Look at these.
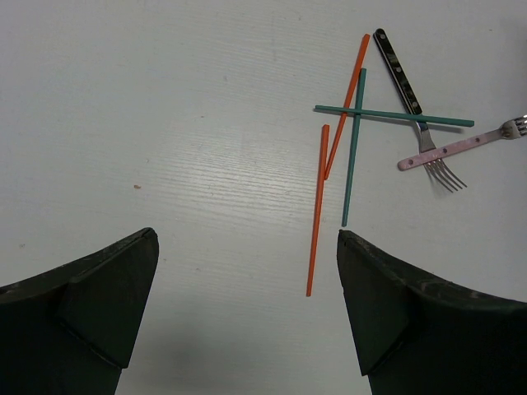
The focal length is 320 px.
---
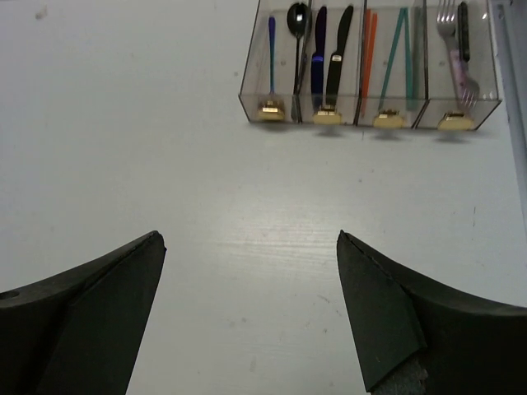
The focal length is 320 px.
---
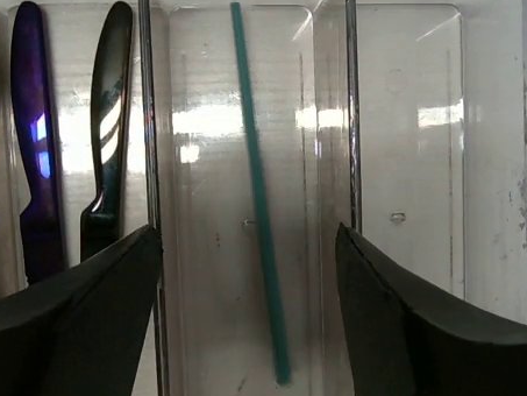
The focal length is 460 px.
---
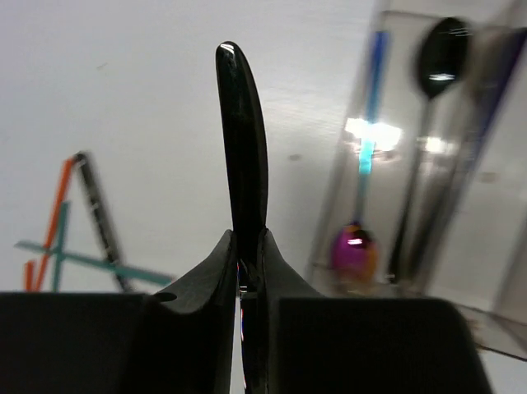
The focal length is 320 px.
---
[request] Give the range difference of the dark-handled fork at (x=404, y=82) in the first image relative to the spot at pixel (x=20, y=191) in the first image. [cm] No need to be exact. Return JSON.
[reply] {"result_cm": 6}
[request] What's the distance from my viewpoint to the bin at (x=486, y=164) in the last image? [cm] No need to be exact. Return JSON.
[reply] {"result_cm": 26}
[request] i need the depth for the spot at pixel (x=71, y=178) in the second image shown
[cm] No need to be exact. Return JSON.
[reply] {"result_cm": 52}
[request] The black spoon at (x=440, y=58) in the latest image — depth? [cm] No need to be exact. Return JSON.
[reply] {"result_cm": 23}
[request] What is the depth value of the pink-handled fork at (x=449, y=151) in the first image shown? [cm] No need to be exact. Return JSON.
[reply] {"result_cm": 37}
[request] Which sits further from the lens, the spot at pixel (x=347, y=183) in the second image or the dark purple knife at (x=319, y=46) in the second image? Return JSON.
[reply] {"result": "dark purple knife at (x=319, y=46) in the second image"}
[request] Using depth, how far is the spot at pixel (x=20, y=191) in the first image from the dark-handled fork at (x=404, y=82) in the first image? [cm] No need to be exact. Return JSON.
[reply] {"result_cm": 43}
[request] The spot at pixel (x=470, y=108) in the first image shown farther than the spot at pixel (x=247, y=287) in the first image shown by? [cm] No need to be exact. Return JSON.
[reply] {"result_cm": 6}
